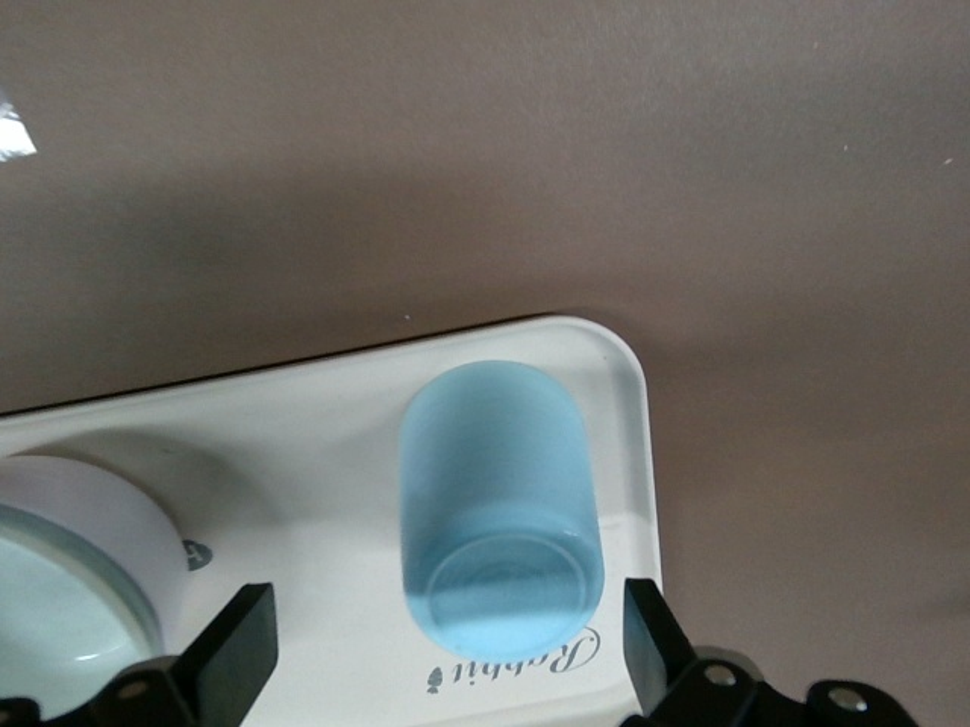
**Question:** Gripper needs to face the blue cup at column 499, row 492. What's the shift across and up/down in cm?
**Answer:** Right by 1.3 centimeters, up by 2.9 centimeters

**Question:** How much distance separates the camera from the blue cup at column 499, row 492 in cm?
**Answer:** 16.1 centimeters

